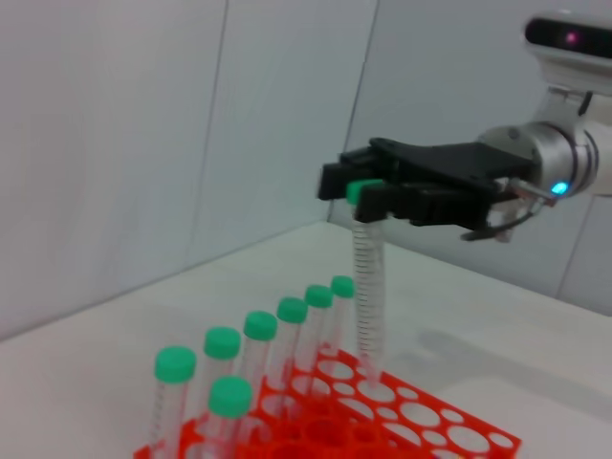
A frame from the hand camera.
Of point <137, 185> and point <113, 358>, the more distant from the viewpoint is point <137, 185>.
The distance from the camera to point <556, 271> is 92.4 cm.
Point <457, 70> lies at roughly 92.1 cm from the camera.
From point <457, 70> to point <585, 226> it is 31.0 cm.
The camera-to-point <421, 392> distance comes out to 45.3 cm.
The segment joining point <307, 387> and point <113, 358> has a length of 17.8 cm.
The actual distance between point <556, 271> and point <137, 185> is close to 67.0 cm.
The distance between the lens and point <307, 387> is 43.3 cm.
